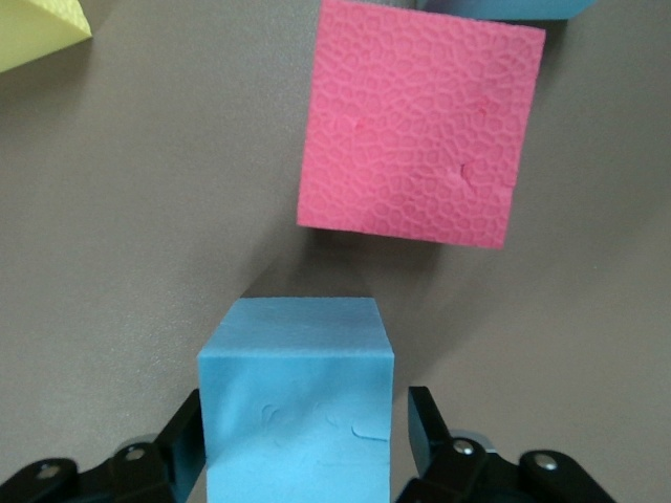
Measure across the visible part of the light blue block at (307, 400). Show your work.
Actual size ~ 5.8 cm
Edge pixels: (201, 400), (391, 400)
Size in the image = 391 - 201 = 190 px
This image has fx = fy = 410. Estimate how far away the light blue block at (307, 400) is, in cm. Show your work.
Distance = focal length * actual size / size in the image = 410 * 5.8 / 190 = 12.5 cm
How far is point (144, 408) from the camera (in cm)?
18.6
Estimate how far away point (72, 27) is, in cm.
14.6
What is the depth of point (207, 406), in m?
0.12
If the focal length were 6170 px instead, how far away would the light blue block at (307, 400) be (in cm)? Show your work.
Distance = focal length * actual size / size in the image = 6170 * 5.8 / 190 = 188.3 cm
